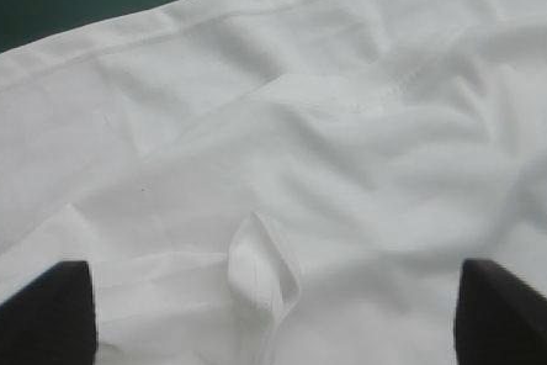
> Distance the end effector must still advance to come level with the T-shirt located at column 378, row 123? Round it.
Around 25 centimetres.
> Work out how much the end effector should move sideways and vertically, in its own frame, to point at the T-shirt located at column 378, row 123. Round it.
Right by 6 centimetres, down by 5 centimetres.
